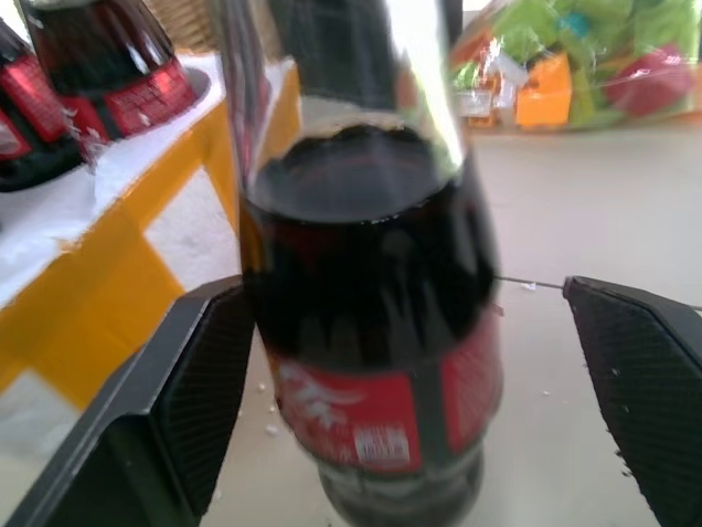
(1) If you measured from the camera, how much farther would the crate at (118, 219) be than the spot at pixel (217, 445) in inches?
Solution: ~1.9 in
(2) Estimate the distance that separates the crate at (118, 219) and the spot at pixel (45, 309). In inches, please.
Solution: ~1.2 in
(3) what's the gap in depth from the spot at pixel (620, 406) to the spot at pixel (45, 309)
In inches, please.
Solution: ~1.1 in
